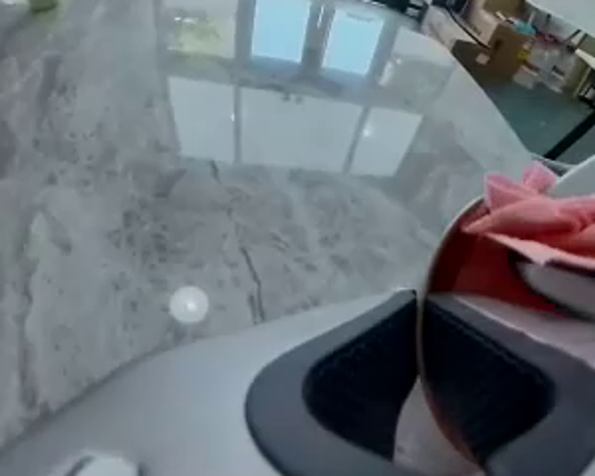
Quick sanity check: the point at 459,10 more than 0.9 m out from the camera? True or false?
True.
The point at 475,4 — depth in m? Answer in a sentence.
The distance from the camera to the point at 475,4 is 1.77 m.
For this image, is the point at 546,88 less than 0.8 m away from the camera? True or false?
False.
